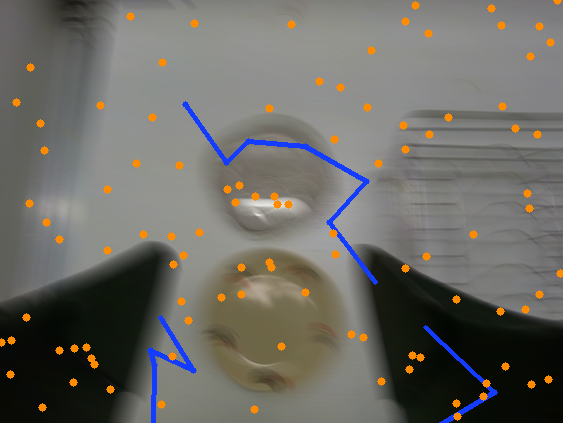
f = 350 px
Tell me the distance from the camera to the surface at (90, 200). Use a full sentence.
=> The range from the camera to the surface at (90, 200) is 431 millimetres.
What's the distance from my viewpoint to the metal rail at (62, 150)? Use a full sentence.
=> The picture puts the metal rail at (62, 150) at a depth of 473 millimetres.
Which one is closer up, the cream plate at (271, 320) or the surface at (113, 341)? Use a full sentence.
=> Between the cream plate at (271, 320) and the surface at (113, 341), the one closer to the camera is the surface at (113, 341).
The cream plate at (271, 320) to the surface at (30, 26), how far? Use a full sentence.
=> The cream plate at (271, 320) and the surface at (30, 26) sit about 507 millimetres from each other.
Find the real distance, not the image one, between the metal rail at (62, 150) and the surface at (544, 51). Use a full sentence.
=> The segment joining the metal rail at (62, 150) and the surface at (544, 51) has a length of 684 millimetres.
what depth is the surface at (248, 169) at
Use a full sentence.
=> The surface at (248, 169) is at a depth of 432 millimetres.
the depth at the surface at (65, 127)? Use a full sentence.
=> The surface at (65, 127) has a depth from the camera of 481 millimetres.
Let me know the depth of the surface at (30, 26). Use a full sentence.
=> From the lens, the surface at (30, 26) is about 468 millimetres away.
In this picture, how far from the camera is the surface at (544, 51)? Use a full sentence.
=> The estimated depth of the surface at (544, 51) from the camera is 477 millimetres.
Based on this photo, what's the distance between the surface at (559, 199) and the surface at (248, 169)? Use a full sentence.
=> Going straight from the surface at (559, 199) to the surface at (248, 169) covers 391 millimetres.
